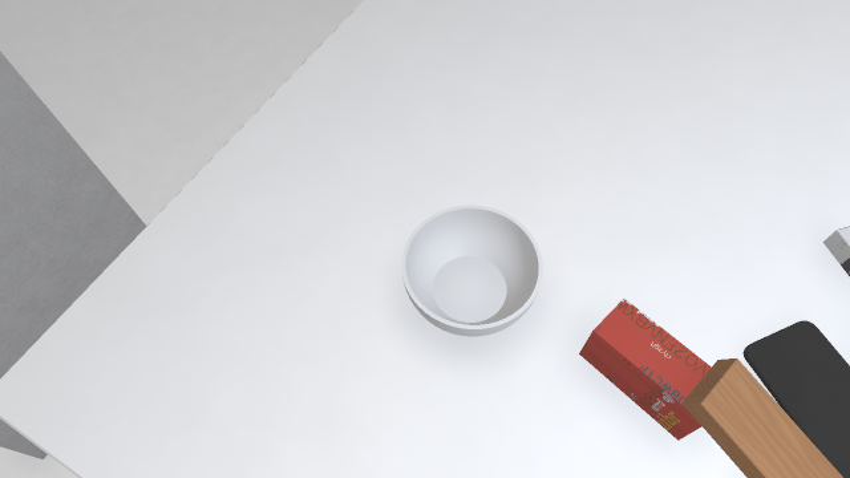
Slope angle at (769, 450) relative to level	21°
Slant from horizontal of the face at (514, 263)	53°
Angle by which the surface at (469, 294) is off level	0°
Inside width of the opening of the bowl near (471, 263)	116 mm
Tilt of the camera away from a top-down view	31°
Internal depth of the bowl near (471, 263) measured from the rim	49 mm
